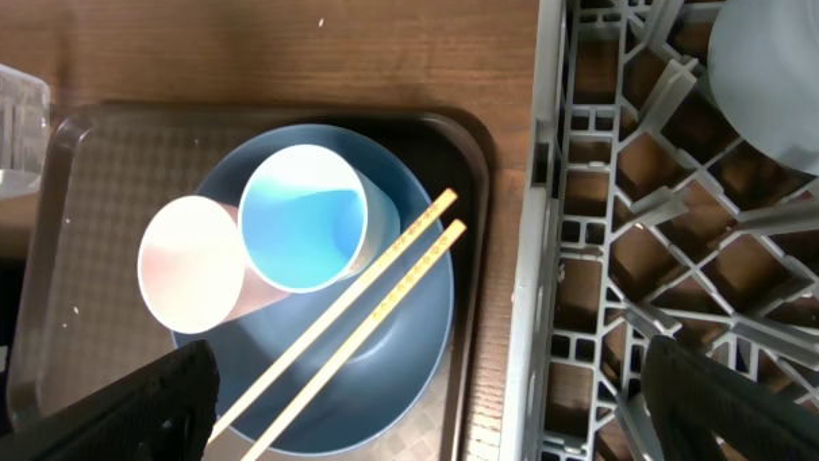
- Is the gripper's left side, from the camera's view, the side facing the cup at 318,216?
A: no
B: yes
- B
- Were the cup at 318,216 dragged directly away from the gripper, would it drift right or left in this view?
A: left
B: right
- A
